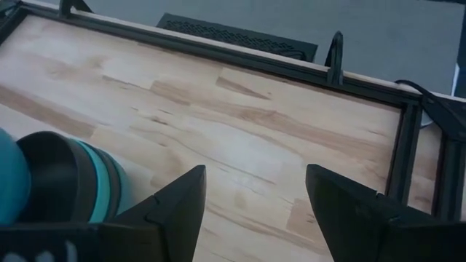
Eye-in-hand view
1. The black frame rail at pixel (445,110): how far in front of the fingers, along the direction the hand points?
21.0 cm
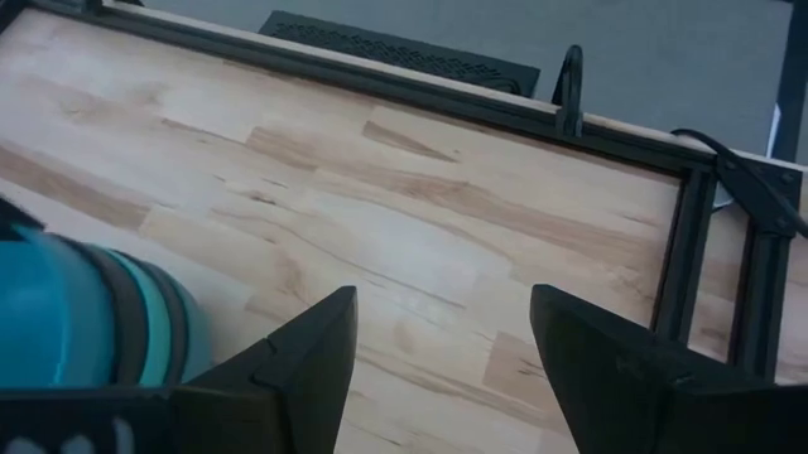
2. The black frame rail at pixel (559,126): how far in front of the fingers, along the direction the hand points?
27.8 cm
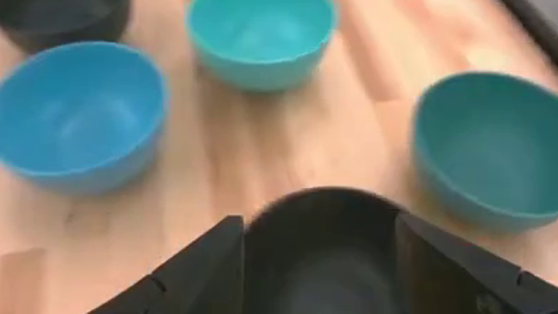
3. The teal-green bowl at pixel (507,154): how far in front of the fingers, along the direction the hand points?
29.3 cm
